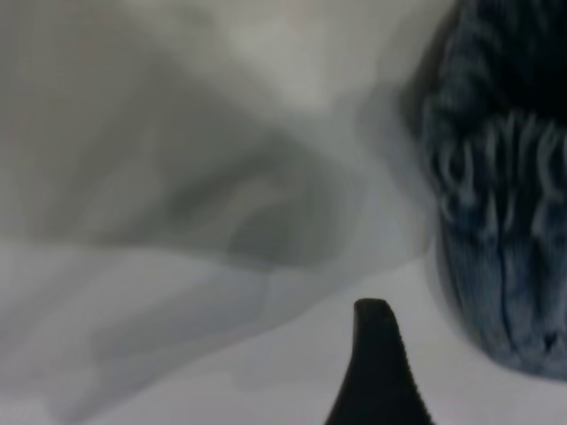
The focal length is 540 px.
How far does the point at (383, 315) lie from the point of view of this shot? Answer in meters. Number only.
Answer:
0.118
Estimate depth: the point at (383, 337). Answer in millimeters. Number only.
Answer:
106
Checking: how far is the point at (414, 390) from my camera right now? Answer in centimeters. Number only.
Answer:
9.0
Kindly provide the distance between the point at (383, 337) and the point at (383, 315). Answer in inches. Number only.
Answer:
0.5
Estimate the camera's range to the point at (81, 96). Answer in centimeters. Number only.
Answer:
11.0
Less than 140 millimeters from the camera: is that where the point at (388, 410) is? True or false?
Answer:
true
